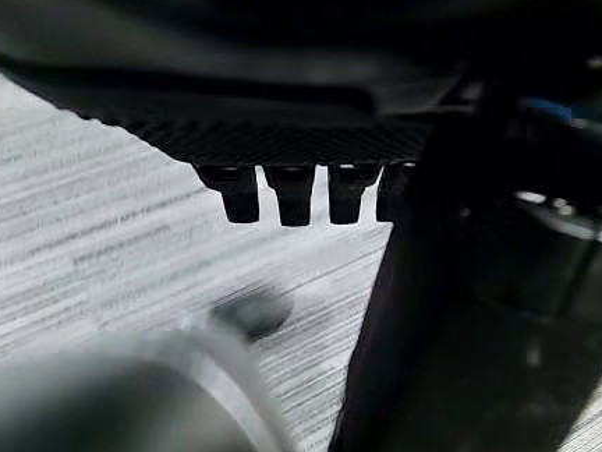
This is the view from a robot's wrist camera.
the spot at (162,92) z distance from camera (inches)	2.4
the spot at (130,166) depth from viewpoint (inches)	24.1
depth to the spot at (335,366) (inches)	22.9
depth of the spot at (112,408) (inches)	5.4
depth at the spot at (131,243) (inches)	23.0
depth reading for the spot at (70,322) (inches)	21.3
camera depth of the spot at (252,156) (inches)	3.6
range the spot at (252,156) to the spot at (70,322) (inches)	21.6
